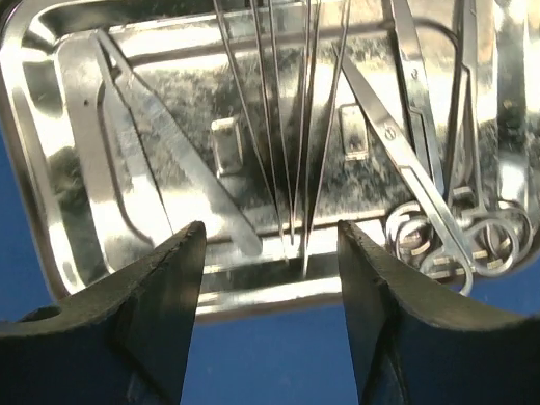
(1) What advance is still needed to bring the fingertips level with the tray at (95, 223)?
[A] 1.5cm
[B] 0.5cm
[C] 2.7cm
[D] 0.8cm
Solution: C
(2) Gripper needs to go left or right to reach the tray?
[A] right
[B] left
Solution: B
